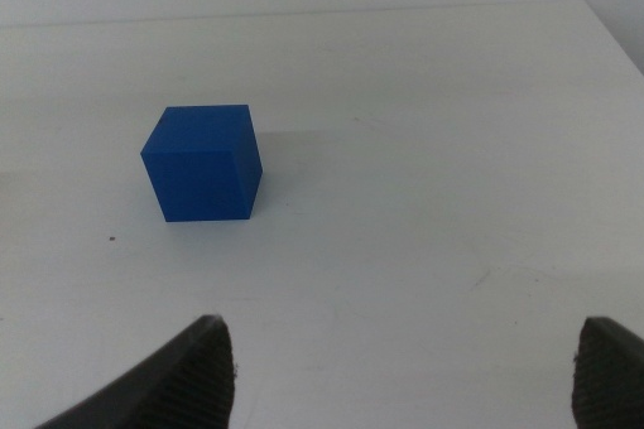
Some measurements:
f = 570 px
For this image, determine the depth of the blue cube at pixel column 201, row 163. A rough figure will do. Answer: Somewhere near 321 mm.
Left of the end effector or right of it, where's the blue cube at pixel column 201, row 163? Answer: It's left for the blue cube at pixel column 201, row 163.
